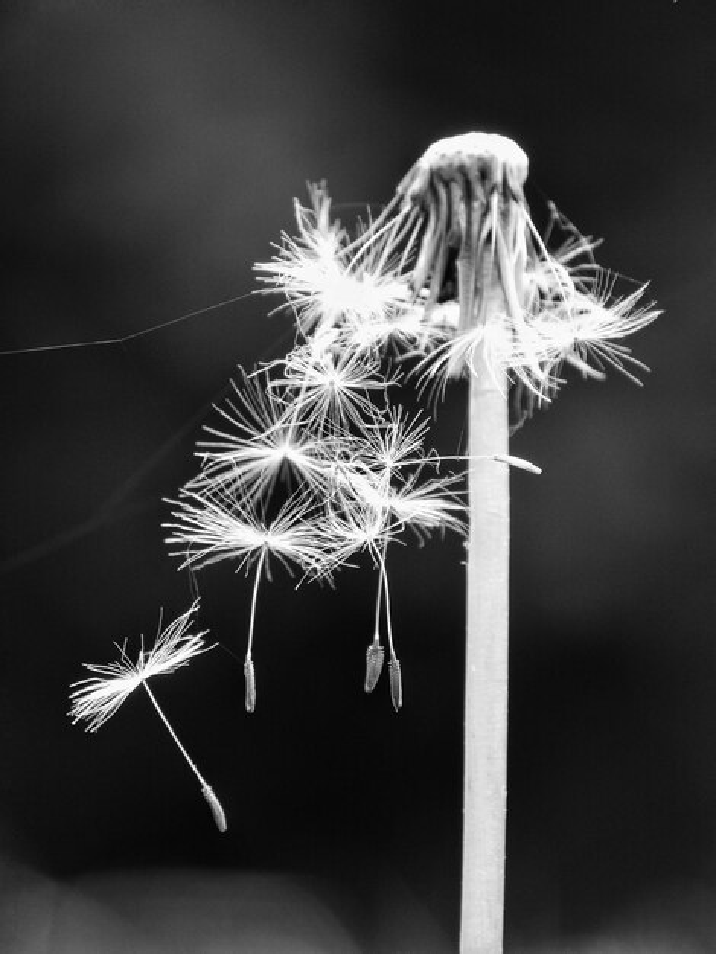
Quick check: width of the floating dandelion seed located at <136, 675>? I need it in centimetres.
1.3
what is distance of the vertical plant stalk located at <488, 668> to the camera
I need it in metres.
0.119
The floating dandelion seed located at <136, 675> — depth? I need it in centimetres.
12.9
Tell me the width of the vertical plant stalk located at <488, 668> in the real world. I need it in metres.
0.003
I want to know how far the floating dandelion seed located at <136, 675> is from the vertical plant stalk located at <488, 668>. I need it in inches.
1.2
